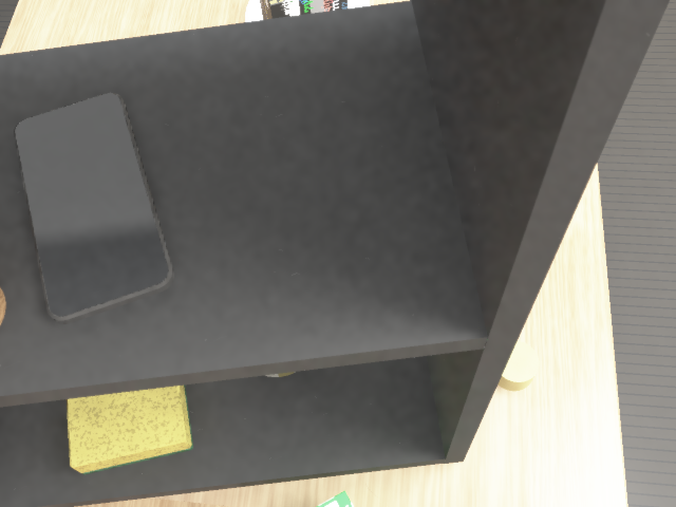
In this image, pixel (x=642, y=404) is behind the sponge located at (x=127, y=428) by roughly 81 centimeters.
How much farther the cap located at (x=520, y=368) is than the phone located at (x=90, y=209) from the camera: 24 centimeters.
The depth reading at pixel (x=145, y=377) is 40 centimeters.
